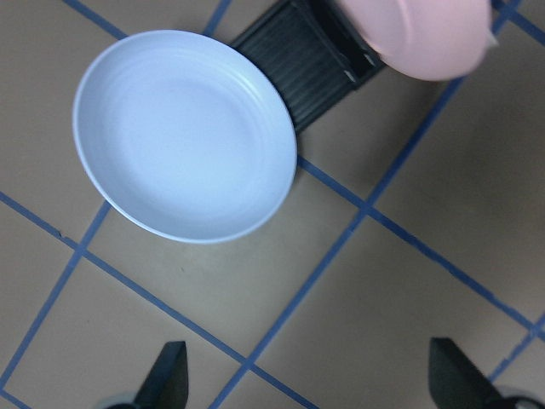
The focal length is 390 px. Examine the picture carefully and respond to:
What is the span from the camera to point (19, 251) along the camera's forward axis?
0.473 m

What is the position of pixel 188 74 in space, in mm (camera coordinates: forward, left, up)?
(398, 87, 132)

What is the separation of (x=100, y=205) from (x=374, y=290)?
33.1cm

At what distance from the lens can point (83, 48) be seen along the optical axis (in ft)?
1.385

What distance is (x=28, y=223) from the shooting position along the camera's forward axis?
46.5cm

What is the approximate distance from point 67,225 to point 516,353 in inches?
21.57

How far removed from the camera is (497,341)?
0.461 meters

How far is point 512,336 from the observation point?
0.458 metres

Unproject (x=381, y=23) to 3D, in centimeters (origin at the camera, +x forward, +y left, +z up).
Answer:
(35.6, -9.7, 16.5)

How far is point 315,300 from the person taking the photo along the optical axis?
0.463 metres

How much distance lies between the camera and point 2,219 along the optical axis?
1.529ft

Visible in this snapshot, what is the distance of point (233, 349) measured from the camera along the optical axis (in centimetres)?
48.3

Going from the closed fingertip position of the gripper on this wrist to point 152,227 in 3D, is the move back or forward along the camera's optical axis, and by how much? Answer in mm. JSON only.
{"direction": "forward", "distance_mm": 239}

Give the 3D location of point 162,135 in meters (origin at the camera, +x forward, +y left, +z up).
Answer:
(0.414, 0.118, 0.074)

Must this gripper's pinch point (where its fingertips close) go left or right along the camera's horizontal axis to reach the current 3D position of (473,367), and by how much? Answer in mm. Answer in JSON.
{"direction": "right", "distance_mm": 50}

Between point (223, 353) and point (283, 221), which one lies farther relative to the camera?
point (223, 353)

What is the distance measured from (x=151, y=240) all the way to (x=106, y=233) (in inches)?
2.12

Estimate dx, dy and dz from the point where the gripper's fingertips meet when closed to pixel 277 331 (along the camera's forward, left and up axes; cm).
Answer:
(31.4, 1.0, -9.3)

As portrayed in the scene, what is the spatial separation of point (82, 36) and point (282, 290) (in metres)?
0.355

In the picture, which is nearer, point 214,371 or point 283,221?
point 283,221

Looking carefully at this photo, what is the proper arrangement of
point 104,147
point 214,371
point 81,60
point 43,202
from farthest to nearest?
1. point 214,371
2. point 43,202
3. point 81,60
4. point 104,147

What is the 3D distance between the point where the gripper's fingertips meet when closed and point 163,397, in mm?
62

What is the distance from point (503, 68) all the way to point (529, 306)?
26.5 centimetres

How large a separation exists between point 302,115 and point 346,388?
0.332 metres

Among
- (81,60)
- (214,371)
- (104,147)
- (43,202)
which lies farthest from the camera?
(214,371)

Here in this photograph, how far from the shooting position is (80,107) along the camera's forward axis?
0.371 meters

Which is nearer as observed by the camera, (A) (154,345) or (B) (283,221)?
(B) (283,221)
